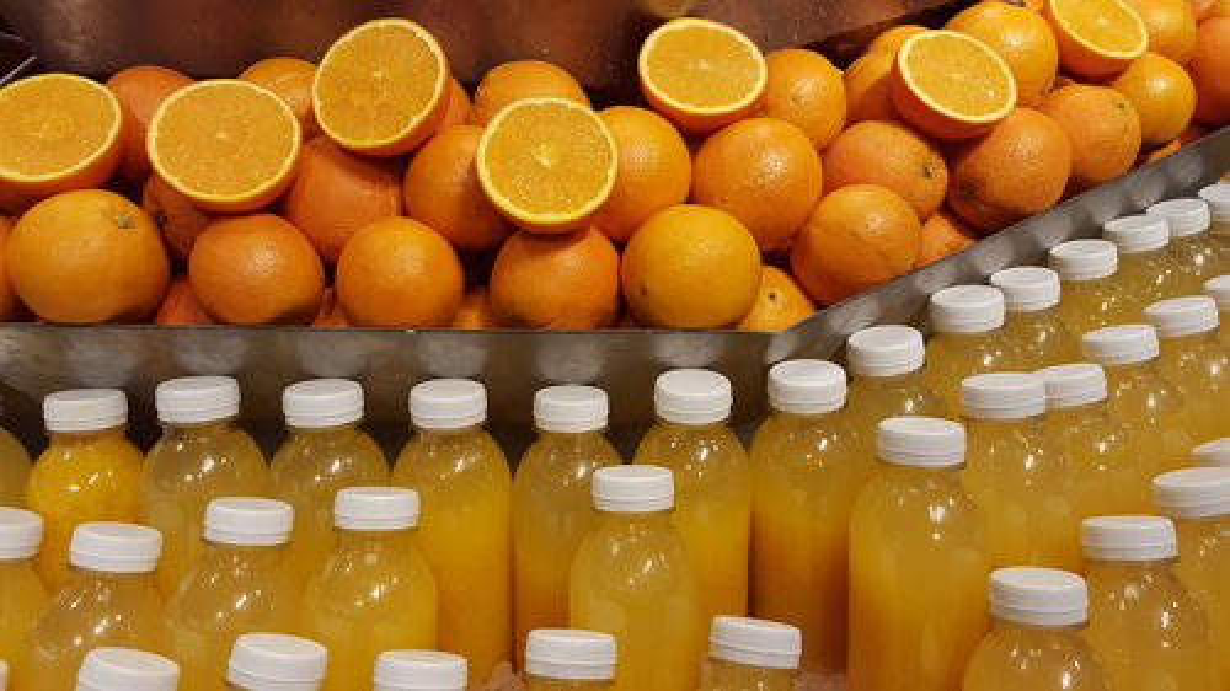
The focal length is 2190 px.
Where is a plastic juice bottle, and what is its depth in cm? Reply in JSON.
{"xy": [805, 507], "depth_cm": 104.7}
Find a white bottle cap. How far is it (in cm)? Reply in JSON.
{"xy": [276, 662], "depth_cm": 86.1}
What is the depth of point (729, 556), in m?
1.051
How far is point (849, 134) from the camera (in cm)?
126.1
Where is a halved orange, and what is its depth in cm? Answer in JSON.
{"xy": [225, 143], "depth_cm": 117.0}
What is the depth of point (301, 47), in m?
1.291
